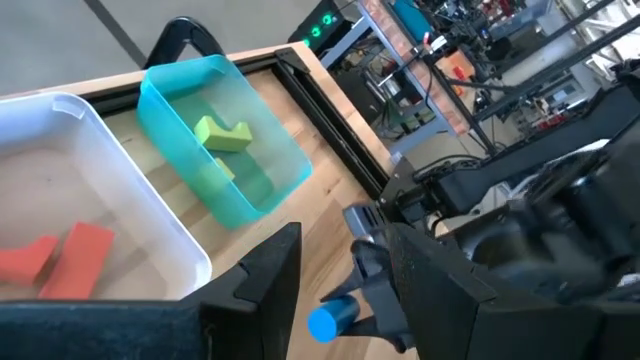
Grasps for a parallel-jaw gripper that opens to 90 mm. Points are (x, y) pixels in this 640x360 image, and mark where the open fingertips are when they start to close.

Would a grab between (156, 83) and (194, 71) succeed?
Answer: No

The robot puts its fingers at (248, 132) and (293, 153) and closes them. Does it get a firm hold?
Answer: Yes

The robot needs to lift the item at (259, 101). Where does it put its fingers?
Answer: [[188, 116], [221, 162]]

